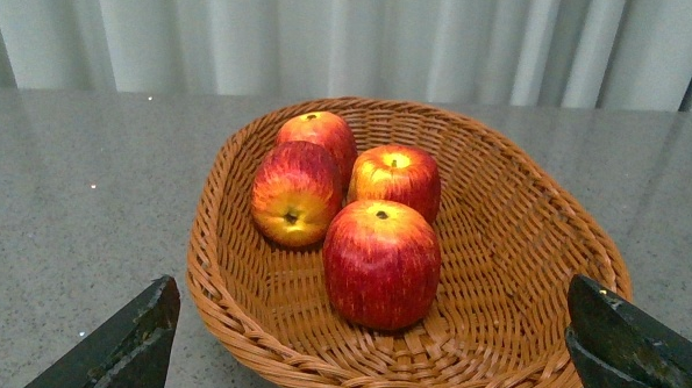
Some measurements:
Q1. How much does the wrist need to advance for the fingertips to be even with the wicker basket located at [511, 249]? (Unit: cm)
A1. Approx. 17.7 cm.

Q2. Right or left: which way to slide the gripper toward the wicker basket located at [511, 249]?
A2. Confirmed: right.

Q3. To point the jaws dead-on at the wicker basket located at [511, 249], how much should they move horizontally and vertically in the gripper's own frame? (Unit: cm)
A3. It's 12.0 cm right and 12.8 cm down.

